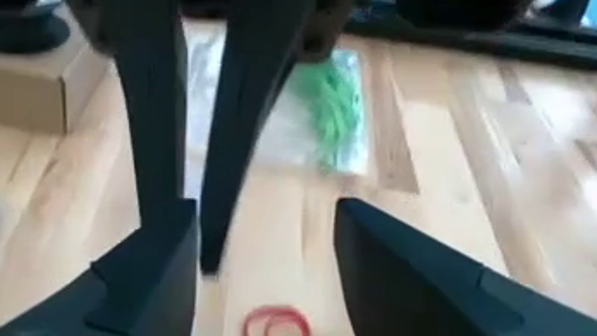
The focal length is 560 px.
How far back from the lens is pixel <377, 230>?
Approximately 9.1 cm.
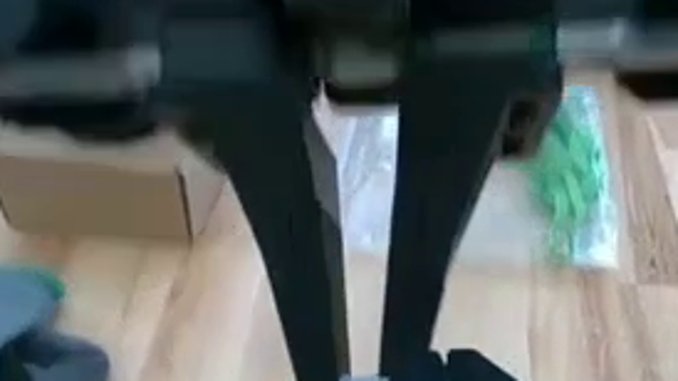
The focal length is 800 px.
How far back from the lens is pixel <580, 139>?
Approximately 45.7 cm.
